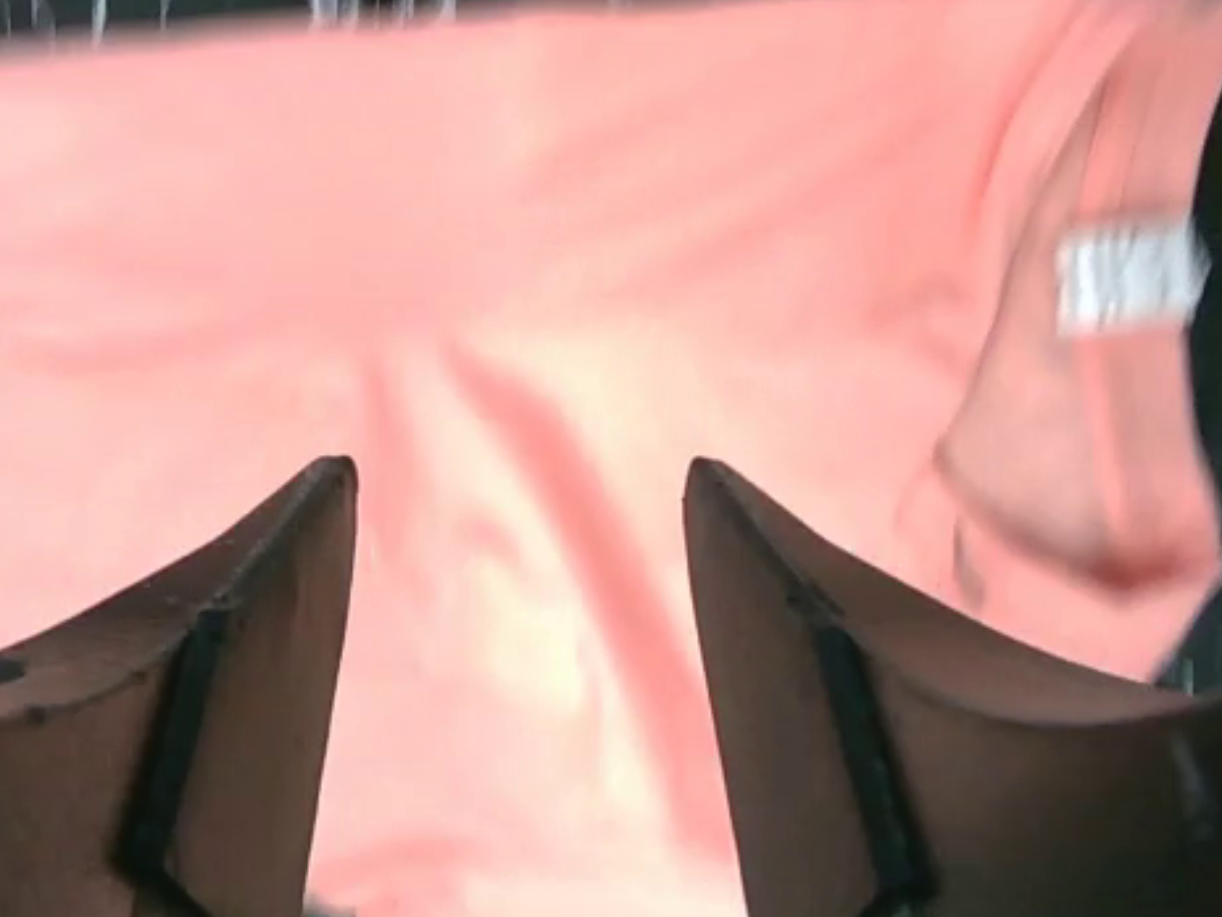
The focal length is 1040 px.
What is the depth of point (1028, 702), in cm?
6.4
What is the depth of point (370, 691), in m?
0.370
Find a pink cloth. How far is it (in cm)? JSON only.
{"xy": [25, 309], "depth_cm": 38.5}
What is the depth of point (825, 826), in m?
0.084
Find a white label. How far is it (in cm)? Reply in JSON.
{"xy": [1125, 275], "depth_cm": 27.4}
